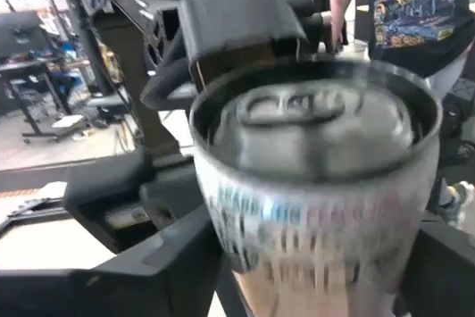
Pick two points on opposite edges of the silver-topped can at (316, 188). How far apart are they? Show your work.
Actual size ~ 5.3 cm
Opposite edges: (201, 188), (430, 188)
Apparent size = 430 - 201 = 229 px
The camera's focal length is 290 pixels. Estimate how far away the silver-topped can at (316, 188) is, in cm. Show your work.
Distance = focal length * actual size / apparent size = 290 * 5.3 / 229 = 6.7 cm
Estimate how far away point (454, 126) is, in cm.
55.5
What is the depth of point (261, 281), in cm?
7.2
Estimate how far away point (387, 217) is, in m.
0.061
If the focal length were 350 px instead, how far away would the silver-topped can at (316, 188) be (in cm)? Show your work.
Distance = focal length * actual size / apparent size = 350 * 5.3 / 229 = 8.1 cm
